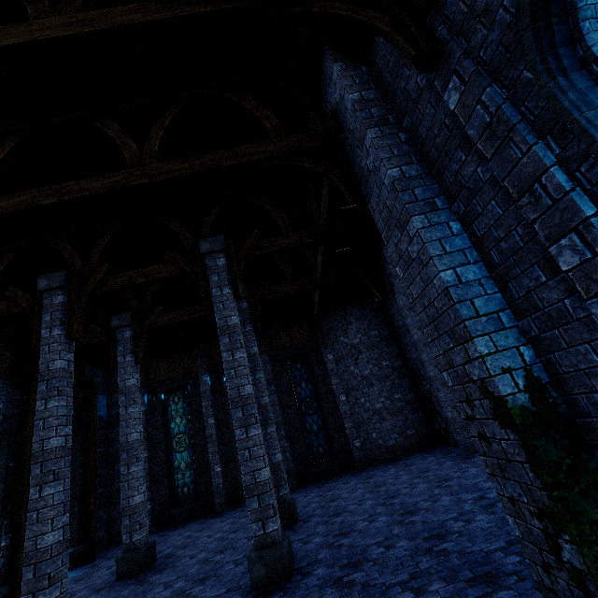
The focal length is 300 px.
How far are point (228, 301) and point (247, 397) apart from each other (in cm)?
229

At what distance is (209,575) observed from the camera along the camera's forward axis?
20.5ft

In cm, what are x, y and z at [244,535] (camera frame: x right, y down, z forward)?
(-150, 650, 820)

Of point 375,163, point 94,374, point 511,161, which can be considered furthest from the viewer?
point 94,374

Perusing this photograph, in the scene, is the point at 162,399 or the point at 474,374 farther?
the point at 162,399

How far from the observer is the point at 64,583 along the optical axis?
5.43 metres

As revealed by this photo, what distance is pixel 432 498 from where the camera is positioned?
22.8ft

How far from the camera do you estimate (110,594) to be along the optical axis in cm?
676

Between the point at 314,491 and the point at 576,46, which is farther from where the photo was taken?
the point at 314,491

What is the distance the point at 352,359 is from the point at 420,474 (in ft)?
19.1

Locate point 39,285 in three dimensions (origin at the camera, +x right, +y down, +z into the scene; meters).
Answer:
(-6.34, -0.33, 7.32)

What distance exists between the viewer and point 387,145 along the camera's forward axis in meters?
4.04

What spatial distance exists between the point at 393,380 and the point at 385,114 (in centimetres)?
1208

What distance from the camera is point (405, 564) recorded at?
455 centimetres

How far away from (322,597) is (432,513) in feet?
9.80

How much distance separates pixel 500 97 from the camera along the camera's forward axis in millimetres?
2559

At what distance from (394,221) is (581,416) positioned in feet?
9.09

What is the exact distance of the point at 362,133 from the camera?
436 cm

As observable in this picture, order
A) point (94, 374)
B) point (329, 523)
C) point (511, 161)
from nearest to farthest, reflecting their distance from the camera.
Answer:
point (511, 161) → point (329, 523) → point (94, 374)

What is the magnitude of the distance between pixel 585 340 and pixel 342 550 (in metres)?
5.64

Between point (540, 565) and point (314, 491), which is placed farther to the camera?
point (314, 491)

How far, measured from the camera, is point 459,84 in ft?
9.59

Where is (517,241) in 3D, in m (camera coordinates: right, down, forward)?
(2.04, -0.54, 2.80)
